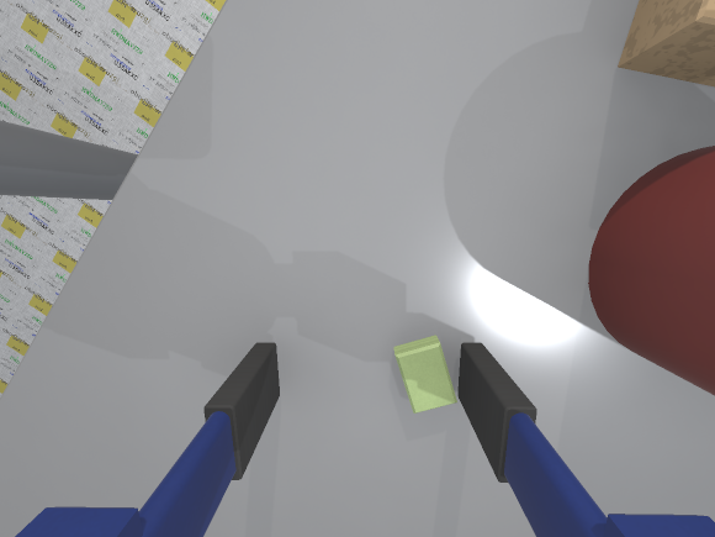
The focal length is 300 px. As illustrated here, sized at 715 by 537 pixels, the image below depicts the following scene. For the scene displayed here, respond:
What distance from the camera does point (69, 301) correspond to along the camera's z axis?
12.2 centimetres

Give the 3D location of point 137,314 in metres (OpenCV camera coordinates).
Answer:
(-0.089, 0.019, 0.122)

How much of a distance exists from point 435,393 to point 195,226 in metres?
0.111

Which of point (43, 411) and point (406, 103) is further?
point (43, 411)

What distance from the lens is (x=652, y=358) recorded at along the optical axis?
9.9 cm

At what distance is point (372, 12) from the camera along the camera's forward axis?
9.8 centimetres

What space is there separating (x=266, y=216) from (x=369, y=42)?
0.069 metres

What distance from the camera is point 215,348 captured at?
0.404 feet

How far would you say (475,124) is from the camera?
0.337 feet

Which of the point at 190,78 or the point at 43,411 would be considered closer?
the point at 190,78

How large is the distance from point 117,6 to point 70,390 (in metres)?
1.242

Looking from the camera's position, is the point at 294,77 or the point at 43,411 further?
the point at 43,411

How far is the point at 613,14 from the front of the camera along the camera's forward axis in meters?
0.095

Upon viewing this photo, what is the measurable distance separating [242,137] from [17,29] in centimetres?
141.7

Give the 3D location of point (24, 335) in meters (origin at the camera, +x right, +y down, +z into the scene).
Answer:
(-1.203, 0.240, 1.087)

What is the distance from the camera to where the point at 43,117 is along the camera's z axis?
94.2 centimetres

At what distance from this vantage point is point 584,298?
11.2 centimetres
